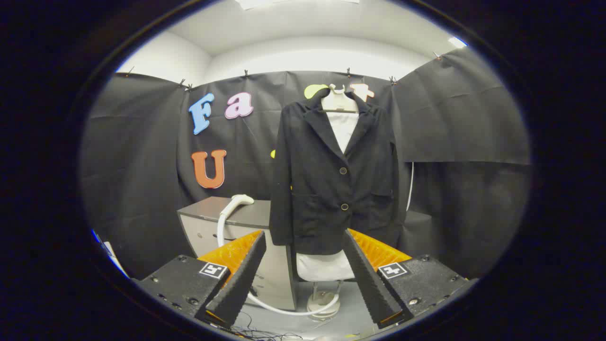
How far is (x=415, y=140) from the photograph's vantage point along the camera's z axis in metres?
0.78

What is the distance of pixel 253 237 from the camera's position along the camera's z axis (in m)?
0.12

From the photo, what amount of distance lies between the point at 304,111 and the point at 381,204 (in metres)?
0.45

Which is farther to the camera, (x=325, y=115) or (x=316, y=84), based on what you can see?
(x=316, y=84)

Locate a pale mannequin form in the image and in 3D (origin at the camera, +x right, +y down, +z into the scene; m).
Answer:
[326, 265], at (0.070, 0.386, 0.451)

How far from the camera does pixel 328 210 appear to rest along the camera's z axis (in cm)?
46.5

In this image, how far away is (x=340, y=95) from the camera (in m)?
0.51

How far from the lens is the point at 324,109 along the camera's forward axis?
0.50 metres

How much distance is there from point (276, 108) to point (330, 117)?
561mm

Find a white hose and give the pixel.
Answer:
(275, 308)

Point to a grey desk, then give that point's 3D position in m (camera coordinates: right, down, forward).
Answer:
(209,207), at (-0.458, 0.189, 0.591)

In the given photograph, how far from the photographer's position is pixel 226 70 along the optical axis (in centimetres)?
85.2

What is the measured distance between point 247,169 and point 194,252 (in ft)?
2.21

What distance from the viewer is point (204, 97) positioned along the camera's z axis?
78.8cm

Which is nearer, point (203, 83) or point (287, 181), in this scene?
point (287, 181)

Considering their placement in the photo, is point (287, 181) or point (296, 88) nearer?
point (287, 181)

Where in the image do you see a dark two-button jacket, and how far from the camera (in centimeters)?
[332, 189], 46.7 centimeters

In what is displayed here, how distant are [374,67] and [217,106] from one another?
1336mm

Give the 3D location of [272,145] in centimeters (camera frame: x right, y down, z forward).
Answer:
(-21.3, -19.0, 90.9)

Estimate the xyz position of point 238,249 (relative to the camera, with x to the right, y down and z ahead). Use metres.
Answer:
(-0.056, 0.072, 0.100)

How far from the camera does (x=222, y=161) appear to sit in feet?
2.92
